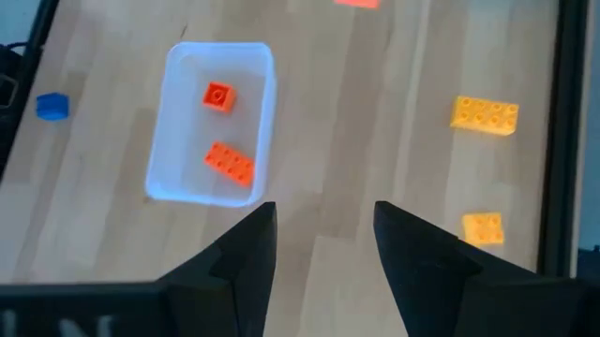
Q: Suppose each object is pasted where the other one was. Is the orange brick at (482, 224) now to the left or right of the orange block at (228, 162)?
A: left
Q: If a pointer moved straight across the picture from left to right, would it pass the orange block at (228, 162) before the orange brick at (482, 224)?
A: yes
